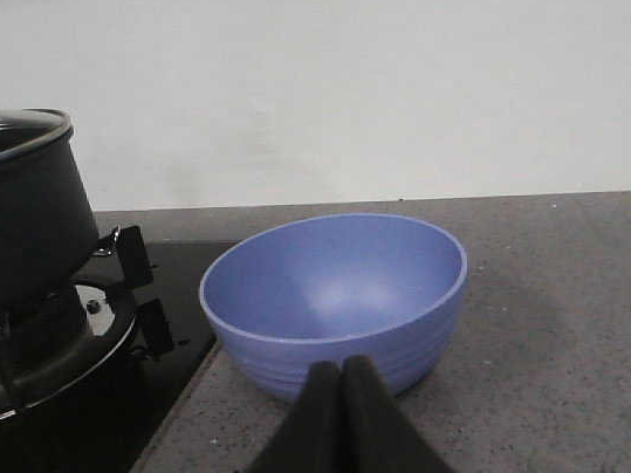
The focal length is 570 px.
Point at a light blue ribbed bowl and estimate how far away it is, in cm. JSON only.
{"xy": [334, 300], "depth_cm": 39.3}
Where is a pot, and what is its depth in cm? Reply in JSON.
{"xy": [19, 205], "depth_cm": 32.9}
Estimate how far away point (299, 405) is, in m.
0.09
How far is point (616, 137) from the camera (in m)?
0.54
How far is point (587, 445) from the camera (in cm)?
28.2
